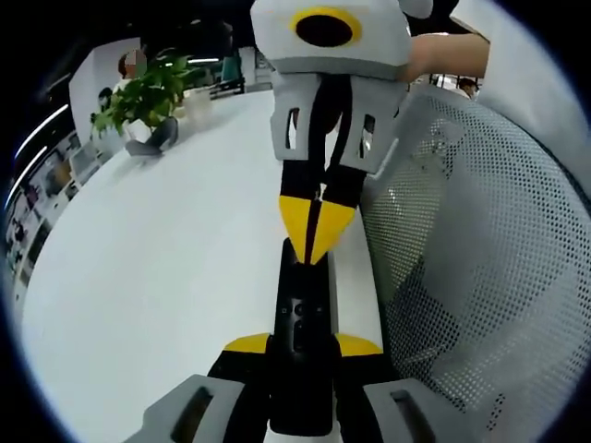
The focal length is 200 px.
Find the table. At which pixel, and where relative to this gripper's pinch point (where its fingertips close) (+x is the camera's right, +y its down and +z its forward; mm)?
(166, 277), offset (-136, -12, 32)

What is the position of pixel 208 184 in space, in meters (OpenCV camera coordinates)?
(-0.145, -0.082, 0.257)

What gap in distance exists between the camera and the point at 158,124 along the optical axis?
372mm

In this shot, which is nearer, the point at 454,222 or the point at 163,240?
the point at 454,222

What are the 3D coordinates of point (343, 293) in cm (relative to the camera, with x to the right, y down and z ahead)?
(3.0, 4.4, 14.8)

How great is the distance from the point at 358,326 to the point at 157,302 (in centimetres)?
18.0

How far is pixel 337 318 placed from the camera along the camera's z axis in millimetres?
135

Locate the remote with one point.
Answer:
(301, 314)

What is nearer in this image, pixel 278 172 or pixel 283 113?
pixel 283 113

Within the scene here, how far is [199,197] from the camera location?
0.237m

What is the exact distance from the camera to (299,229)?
11.8 cm

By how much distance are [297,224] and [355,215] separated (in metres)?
0.109

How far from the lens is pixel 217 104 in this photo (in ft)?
2.797

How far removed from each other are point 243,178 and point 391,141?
0.222m

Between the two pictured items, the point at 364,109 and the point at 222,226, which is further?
the point at 222,226

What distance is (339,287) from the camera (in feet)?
0.499

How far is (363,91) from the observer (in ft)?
0.261

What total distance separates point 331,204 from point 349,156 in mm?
29

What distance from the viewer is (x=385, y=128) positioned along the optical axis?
8.6cm
